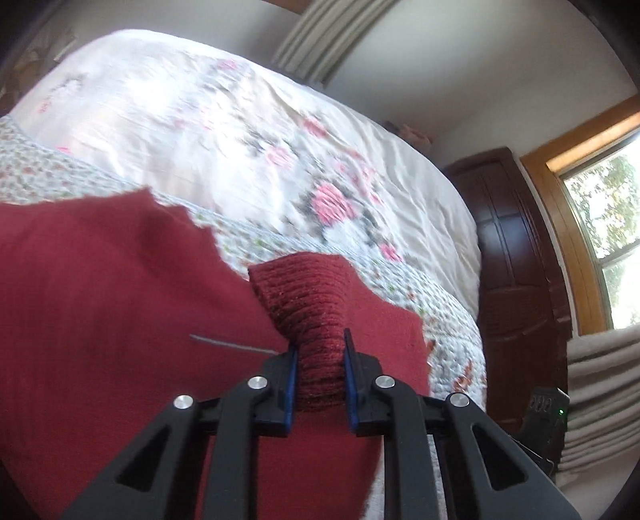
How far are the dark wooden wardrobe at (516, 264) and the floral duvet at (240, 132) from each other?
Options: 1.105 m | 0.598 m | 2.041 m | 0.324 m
1.105 m
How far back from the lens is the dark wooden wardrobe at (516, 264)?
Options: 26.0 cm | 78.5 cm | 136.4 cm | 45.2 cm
78.5 cm
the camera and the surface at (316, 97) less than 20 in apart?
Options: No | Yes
No
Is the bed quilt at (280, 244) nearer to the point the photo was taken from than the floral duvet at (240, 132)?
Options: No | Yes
Yes
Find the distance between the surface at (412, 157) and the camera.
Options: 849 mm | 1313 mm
849 mm
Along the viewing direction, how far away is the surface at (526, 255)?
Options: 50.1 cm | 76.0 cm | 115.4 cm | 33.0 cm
76.0 cm
